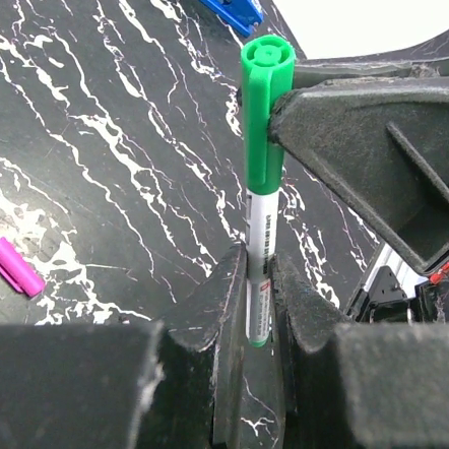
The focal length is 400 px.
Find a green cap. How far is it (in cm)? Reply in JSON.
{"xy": [268, 55], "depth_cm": 9.3}
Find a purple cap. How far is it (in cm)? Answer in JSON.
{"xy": [2, 255], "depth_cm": 24.6}
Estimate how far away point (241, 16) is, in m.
0.506
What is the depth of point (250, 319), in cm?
15.3
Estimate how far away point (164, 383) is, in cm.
4.5
